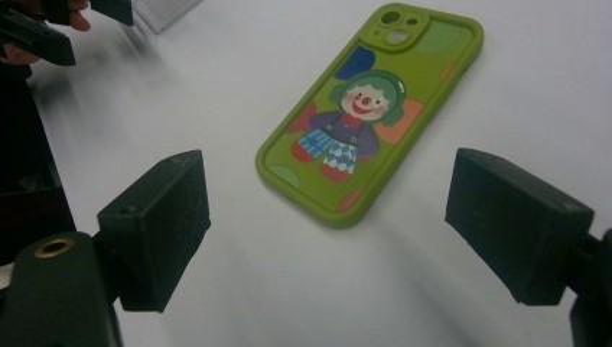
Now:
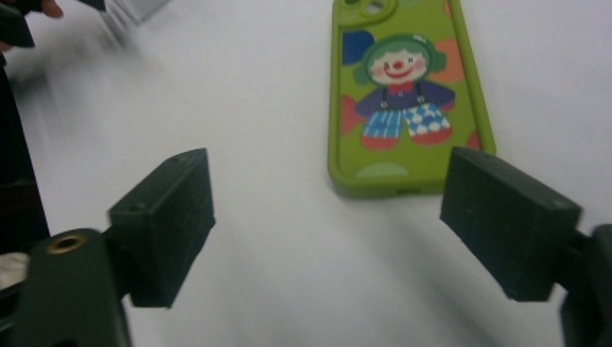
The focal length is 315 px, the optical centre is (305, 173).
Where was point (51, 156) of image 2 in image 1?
[77, 159]
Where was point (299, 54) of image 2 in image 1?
[315, 65]
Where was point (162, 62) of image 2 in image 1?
[182, 70]
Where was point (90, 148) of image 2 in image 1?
[115, 152]
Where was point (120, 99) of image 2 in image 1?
[142, 105]
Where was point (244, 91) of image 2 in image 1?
[263, 100]
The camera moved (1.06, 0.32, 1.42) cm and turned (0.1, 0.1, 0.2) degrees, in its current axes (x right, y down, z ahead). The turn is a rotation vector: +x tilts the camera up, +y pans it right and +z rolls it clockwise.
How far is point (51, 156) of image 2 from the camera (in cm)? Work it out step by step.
In image 1: (77, 159)
Lens distortion: small
With the camera's turn undone = (77, 159) rotated by (-0.1, -0.1, -0.2) degrees = (76, 160)
Parallax in x = 76 - 51 = 25 px
Pixels from centre = 76 - 305 = -229 px
Depth = (focal length * move right - pixels from centre * move ahead) / parallax = (315 * 1.06 - (-229) * 1.42) / 25 = (333.9 - (-325.18)) / 25 = 659.08 / 25 = 26.4 cm
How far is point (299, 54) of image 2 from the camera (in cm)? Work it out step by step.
In image 1: (315, 65)
Lens distortion: small
With the camera's turn undone = (315, 65) rotated by (-0.1, -0.1, -0.2) degrees = (314, 66)
Parallax in x = 314 - 299 = 15 px
Pixels from centre = 314 - 305 = 9 px
Depth = (focal length * move right - pixels from centre * move ahead) / parallax = (315 * 1.06 - 9 * 1.42) / 15 = (333.9 - 12.78) / 15 = 321.12 / 15 = 21.4 cm
